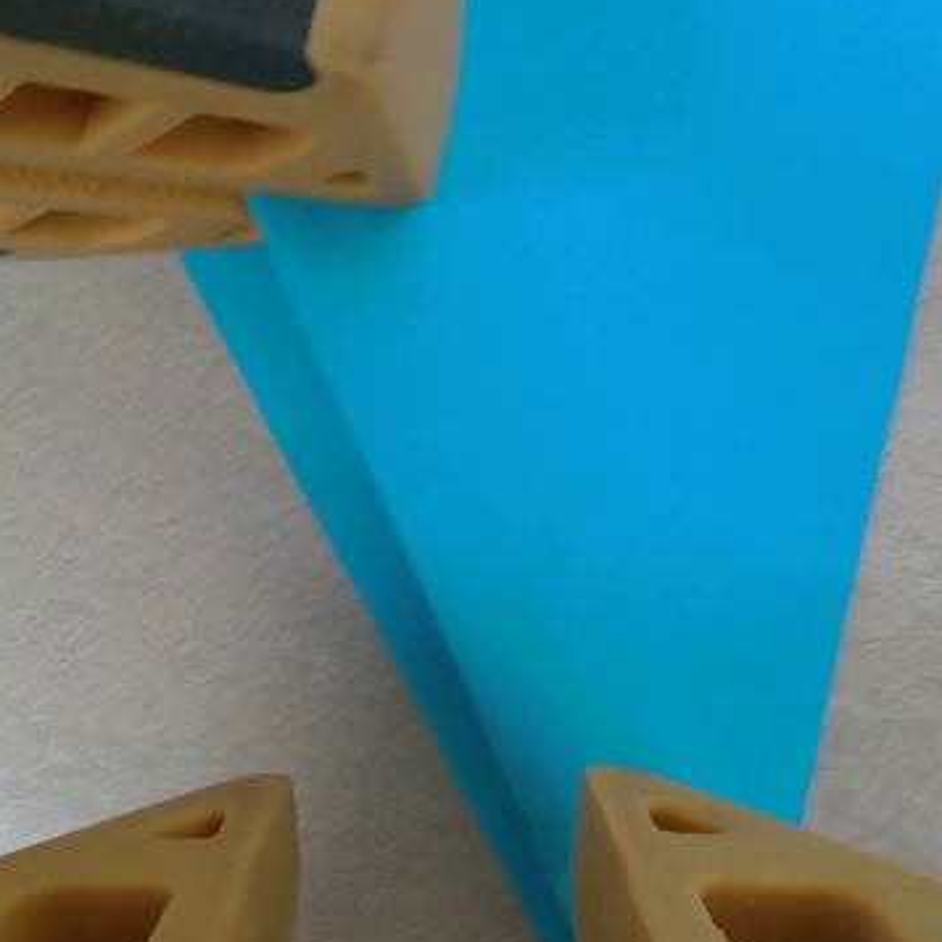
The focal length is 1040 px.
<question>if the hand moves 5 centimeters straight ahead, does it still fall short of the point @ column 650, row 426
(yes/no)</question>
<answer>No.</answer>
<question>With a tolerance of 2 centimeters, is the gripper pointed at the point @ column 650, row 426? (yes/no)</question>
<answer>No.</answer>
